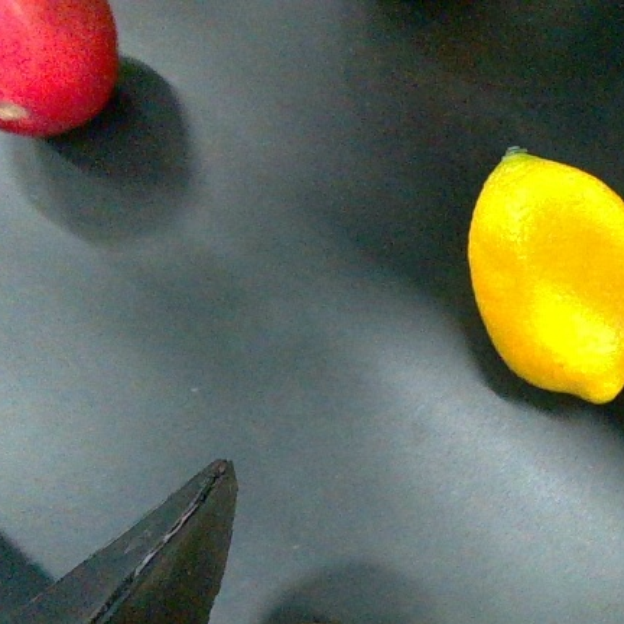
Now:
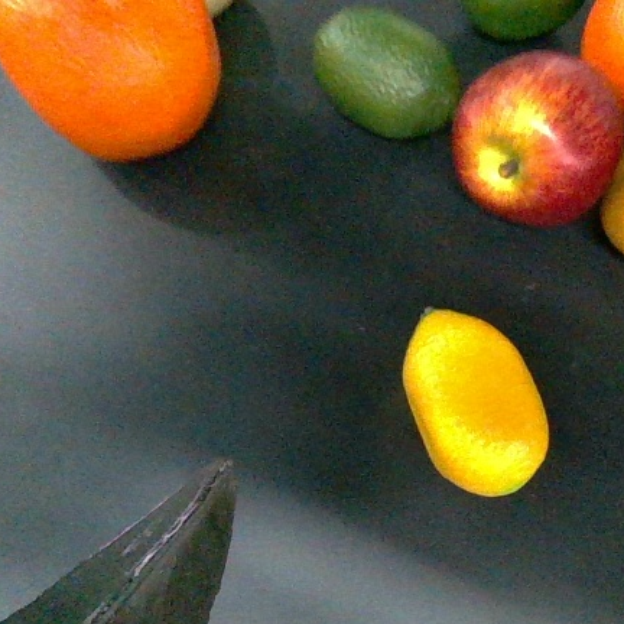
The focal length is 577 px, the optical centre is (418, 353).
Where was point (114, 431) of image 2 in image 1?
[369, 268]
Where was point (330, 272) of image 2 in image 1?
[608, 151]
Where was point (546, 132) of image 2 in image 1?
out of view
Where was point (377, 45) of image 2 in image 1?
out of view
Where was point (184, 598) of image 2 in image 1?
on the gripper
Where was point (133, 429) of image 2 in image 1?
[388, 270]
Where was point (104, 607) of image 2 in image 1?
on the gripper
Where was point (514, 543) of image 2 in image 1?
out of view
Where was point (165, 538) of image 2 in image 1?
on the gripper
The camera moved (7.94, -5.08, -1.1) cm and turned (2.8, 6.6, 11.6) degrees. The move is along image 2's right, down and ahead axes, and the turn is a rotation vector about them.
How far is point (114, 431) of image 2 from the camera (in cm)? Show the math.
Match in image 1: (369, 268)
Lens distortion: small
With the camera's turn undone = (369, 268) rotated by (-2.8, -6.6, -11.6) degrees = (288, 314)
Shift in x = 288 - 114 = 174 px
Pixels from centre = 288 - 418 = -130 px
Depth = (focal length * move right - pixels from centre * move ahead) / shift = (577 * 7.94 - (-130) * (-1.1)) / 174 = (4581.38 - 143) / 174 = 4438.38 / 174 = 25.5 cm
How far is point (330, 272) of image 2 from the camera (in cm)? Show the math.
Match in image 1: (608, 151)
Lens distortion: small
With the camera's turn undone = (608, 151) rotated by (-2.8, -6.6, -11.6) degrees = (495, 161)
Shift in x = 495 - 330 = 165 px
Pixels from centre = 495 - 418 = 77 px
Depth = (focal length * move right - pixels from centre * move ahead) / shift = (577 * 7.94 - 77 * (-1.1)) / 165 = (4581.38 - (-84.7)) / 165 = 4666.08 / 165 = 28.3 cm
